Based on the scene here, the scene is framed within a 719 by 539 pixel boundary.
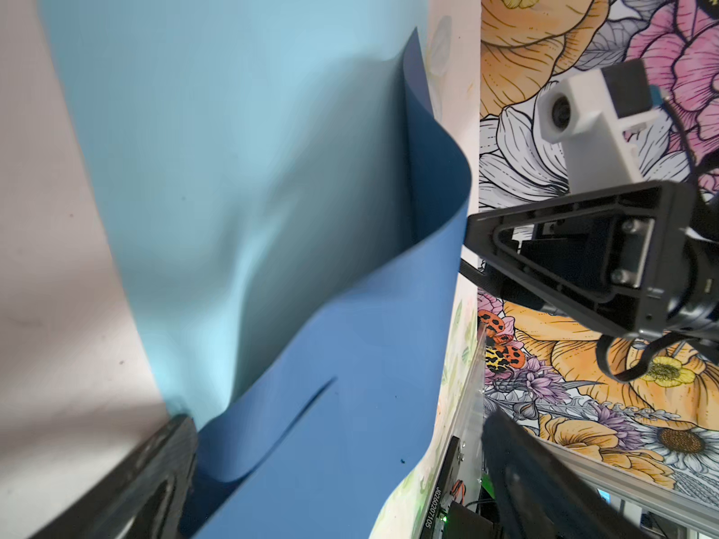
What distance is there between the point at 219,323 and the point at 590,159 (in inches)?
9.17

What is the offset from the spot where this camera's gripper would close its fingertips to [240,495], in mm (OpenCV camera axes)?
(-39, 30, 14)

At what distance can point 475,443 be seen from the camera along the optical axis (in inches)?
26.36

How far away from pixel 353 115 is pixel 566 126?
14.8cm

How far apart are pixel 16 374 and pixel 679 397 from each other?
28.87 inches

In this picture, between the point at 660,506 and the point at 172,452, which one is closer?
the point at 172,452

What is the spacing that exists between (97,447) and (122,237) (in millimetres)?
51

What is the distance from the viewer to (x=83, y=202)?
6.5 centimetres

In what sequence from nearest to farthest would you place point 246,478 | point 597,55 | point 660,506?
point 246,478 → point 597,55 → point 660,506

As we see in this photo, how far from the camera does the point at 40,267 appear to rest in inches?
2.39

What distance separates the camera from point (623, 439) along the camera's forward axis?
59.5cm

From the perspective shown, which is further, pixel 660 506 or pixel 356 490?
pixel 660 506

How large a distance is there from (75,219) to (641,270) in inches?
8.00

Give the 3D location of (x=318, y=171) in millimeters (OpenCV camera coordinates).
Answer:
(-18, -39, 126)

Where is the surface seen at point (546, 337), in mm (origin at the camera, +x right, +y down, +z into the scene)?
(329, 113, 560)

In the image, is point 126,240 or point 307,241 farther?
point 307,241

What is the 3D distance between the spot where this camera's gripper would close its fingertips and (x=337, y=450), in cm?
6.7

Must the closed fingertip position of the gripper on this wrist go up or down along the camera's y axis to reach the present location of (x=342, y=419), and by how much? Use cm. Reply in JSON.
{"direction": "down", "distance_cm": 2.1}

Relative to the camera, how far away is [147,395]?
0.084 metres

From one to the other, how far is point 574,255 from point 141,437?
0.207m

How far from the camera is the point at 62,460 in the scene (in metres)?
0.069

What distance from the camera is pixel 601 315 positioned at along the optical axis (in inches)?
5.78

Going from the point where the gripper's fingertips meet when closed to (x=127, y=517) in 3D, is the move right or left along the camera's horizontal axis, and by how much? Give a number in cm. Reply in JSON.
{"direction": "left", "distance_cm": 4.6}

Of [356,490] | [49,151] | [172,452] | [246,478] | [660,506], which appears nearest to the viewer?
[49,151]

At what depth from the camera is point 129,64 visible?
67mm

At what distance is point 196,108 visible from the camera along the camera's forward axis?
81mm

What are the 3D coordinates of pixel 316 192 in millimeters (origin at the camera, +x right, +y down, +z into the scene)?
(-19, -31, 127)
